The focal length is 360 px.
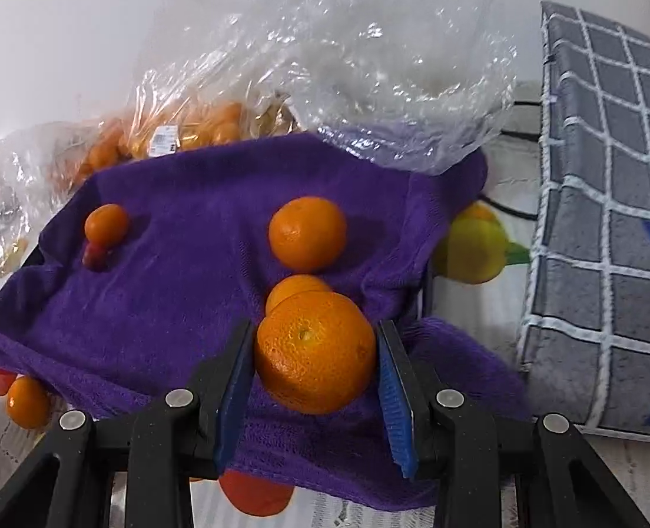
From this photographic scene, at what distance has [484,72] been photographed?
0.193m

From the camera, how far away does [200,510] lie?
132mm

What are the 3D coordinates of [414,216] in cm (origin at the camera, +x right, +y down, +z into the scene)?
(4.5, -2.3, 17.8)

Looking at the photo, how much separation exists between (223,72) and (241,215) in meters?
0.193

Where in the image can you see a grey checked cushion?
(648, 219)

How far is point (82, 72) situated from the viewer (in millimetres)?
414

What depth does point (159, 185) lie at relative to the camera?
302 mm

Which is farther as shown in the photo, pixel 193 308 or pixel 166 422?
pixel 193 308

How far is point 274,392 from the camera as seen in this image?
10.4 cm

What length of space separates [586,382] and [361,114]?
0.212 meters

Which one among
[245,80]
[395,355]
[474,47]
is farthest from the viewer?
[245,80]

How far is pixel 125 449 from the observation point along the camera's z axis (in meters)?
0.063

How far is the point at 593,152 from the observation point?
15.9cm

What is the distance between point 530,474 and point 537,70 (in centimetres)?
43.2

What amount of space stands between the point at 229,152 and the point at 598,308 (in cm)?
27.0

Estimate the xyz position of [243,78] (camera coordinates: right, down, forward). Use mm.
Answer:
(-84, -191, 333)

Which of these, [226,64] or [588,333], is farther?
[226,64]

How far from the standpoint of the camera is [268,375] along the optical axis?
104 millimetres
